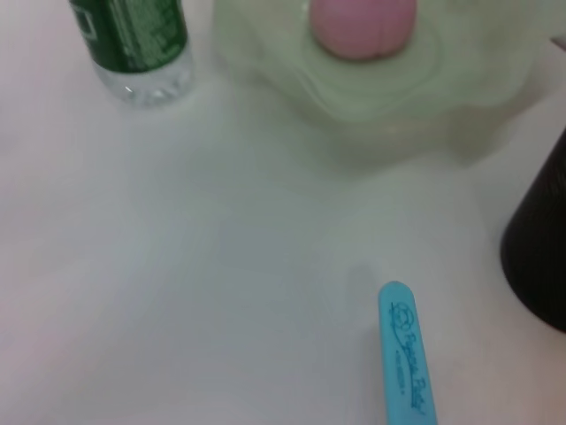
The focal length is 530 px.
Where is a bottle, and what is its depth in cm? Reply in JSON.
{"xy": [133, 40], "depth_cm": 28.3}
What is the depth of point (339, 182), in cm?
29.7
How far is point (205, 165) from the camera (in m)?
0.31
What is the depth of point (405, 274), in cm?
26.6
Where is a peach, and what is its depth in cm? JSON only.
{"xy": [363, 21], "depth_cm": 31.5}
